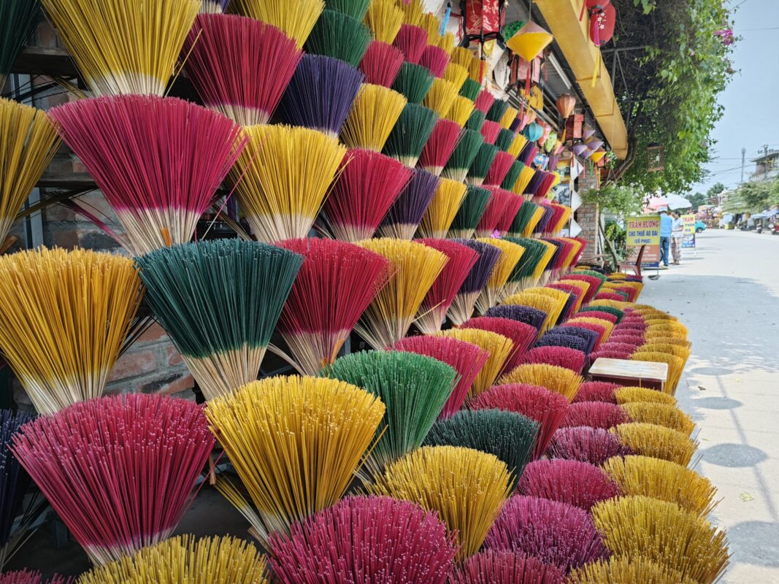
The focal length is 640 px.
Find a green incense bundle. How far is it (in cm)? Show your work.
Pixel: (220, 304)
Endpoints: (212, 241), (229, 392)
Span in pixels = √((229 − 212)² + (392 − 241)²) = 152 px
Actual span ≈ 29.6 cm
Depth = focal length × actual span / span in pixels = 640 × 29.6 / 152 = 124.6 cm
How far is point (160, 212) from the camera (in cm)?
127.5
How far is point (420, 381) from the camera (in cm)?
141.8
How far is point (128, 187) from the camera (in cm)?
123.6
